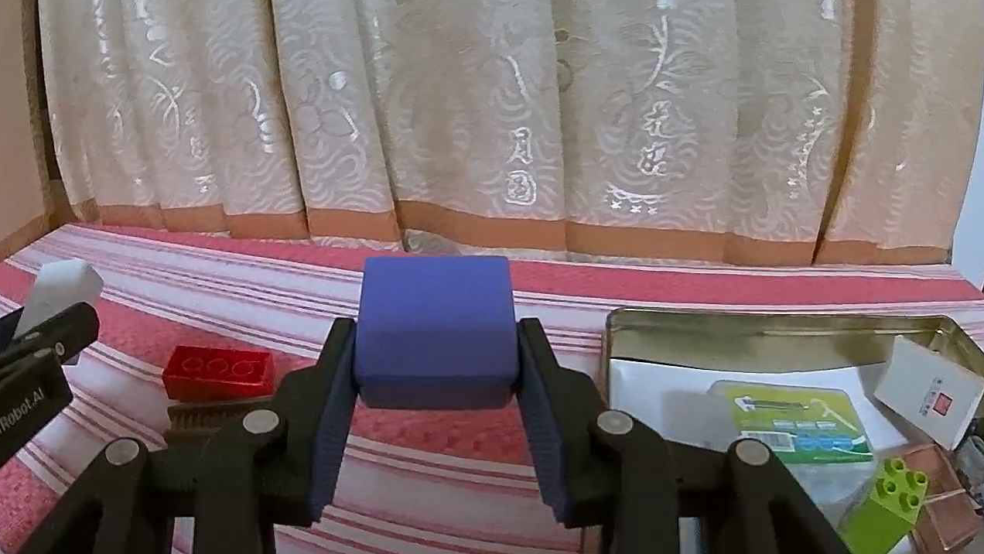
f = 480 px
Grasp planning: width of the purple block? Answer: 3.8 centimeters
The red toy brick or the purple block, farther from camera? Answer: The red toy brick
